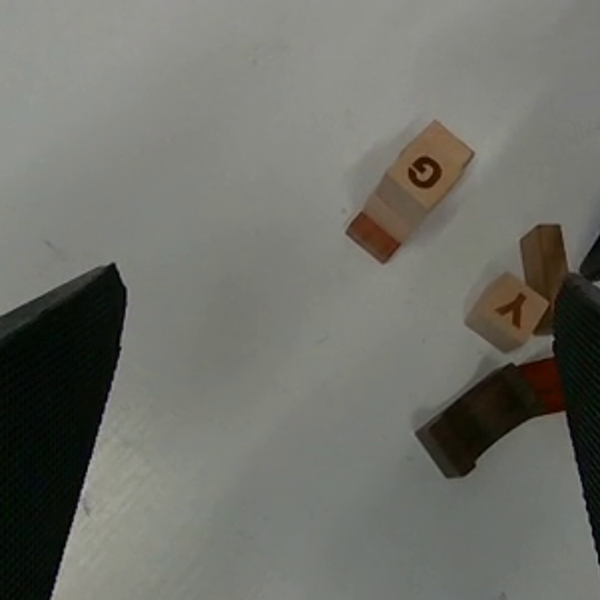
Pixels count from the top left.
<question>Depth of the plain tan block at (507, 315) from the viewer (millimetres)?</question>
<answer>Approximately 425 millimeters.</answer>
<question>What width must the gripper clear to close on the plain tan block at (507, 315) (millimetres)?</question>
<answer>Just about 33 millimeters.</answer>
